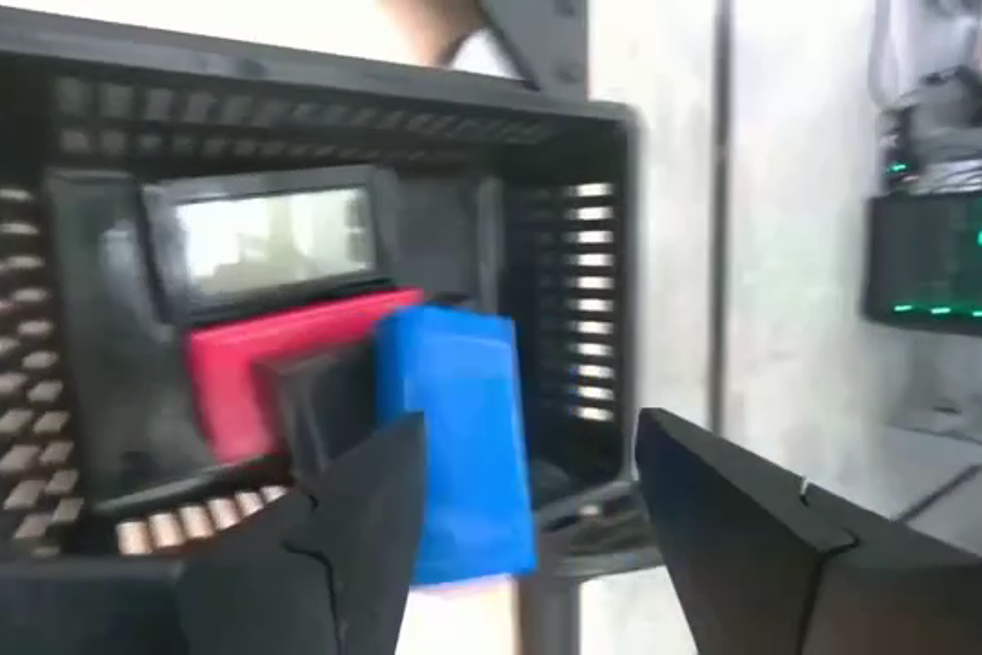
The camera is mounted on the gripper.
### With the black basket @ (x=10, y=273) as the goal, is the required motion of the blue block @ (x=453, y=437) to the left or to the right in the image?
left

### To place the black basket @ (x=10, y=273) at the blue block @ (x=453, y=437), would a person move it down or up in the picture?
down

